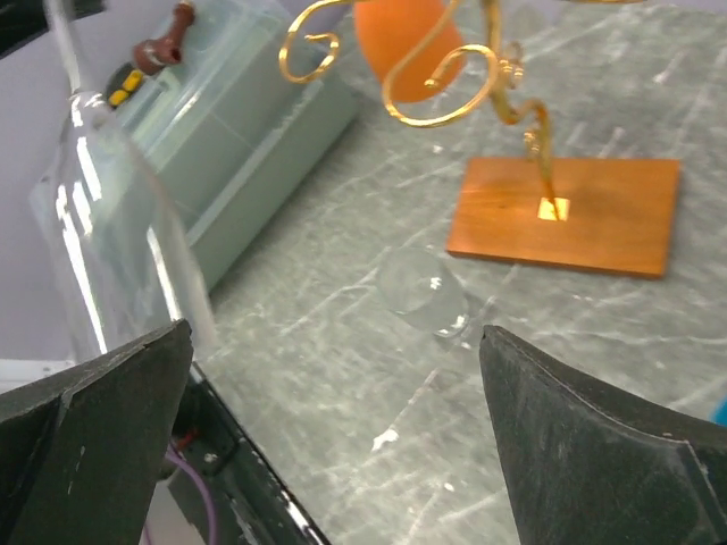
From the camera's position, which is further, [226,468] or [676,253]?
[226,468]

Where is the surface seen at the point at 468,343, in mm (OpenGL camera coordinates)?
(112, -76, -531)

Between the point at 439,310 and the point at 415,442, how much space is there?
0.14 m

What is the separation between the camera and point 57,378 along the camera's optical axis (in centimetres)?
9.5

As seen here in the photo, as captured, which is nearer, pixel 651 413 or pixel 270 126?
pixel 651 413

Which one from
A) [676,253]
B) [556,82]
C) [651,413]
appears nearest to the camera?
[651,413]

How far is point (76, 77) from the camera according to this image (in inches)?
8.74

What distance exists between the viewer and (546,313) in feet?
1.66

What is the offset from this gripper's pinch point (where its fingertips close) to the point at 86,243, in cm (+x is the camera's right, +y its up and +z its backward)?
(-10.2, 3.0, -4.5)

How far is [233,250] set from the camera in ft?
2.30

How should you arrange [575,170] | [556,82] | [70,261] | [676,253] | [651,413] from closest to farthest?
[651,413], [70,261], [676,253], [575,170], [556,82]

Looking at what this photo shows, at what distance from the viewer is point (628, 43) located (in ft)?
1.86

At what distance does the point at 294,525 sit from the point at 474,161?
0.46 metres

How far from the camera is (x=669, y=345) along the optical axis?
446 millimetres

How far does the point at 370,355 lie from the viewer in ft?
1.90

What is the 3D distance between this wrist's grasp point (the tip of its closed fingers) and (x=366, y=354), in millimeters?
439

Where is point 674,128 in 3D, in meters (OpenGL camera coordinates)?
(0.320, 0.148, -0.510)

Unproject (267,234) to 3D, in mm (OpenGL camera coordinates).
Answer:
(-141, 56, -721)

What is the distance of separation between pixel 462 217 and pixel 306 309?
232 mm

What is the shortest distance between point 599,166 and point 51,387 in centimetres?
53.6

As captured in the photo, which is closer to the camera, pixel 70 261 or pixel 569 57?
pixel 70 261

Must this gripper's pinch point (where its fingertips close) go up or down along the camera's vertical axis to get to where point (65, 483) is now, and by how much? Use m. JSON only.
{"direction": "down", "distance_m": 0.019}

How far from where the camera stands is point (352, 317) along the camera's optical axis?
1.991 feet

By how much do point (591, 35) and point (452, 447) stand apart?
50.5 centimetres

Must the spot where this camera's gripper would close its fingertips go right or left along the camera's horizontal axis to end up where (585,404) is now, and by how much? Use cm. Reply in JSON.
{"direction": "right", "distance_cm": 4.7}

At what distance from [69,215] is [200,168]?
419 millimetres

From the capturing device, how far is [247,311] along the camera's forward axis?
688 mm
